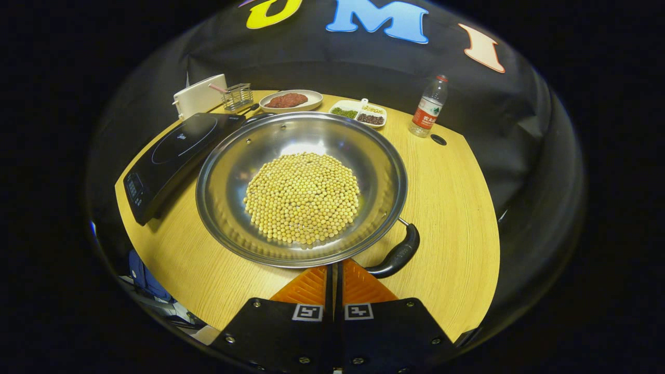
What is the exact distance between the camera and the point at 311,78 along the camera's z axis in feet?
1.68

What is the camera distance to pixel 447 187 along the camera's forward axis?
11.51 inches

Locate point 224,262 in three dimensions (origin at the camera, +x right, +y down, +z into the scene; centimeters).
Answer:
(-14.8, 10.9, 17.0)

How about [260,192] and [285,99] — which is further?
[285,99]

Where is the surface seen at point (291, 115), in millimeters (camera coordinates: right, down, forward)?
(-69, -139, 240)

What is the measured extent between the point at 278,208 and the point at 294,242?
0.06m

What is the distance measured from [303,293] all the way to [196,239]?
8.53 inches

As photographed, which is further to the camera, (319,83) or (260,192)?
(319,83)

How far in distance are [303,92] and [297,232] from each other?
56.7 cm

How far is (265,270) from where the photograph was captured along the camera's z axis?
0.571 ft

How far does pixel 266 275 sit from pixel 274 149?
21.1cm

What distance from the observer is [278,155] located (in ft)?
0.84

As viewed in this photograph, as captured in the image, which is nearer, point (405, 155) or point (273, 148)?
point (273, 148)

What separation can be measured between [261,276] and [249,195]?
0.407 feet

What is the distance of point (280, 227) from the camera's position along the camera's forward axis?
19.1cm

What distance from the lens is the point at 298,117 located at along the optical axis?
242 millimetres

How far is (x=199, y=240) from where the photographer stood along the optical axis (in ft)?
0.60

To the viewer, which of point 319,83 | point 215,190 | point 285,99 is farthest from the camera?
point 319,83

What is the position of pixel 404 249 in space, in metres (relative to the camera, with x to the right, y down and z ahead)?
(0.068, 0.064, 0.144)

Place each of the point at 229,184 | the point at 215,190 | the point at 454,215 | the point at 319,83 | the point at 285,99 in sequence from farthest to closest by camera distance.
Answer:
the point at 319,83, the point at 285,99, the point at 454,215, the point at 229,184, the point at 215,190

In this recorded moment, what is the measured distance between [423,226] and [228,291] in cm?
30.1

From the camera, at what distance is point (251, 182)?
0.732ft

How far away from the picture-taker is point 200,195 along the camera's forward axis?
149 mm
